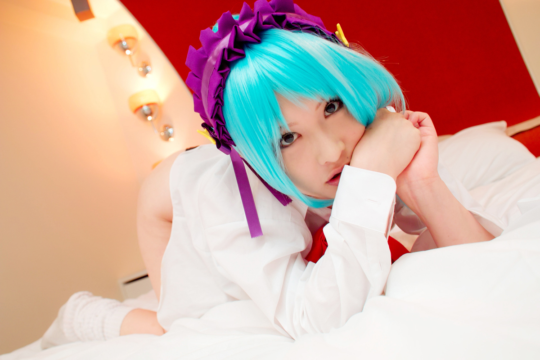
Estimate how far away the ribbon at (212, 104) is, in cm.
58.8
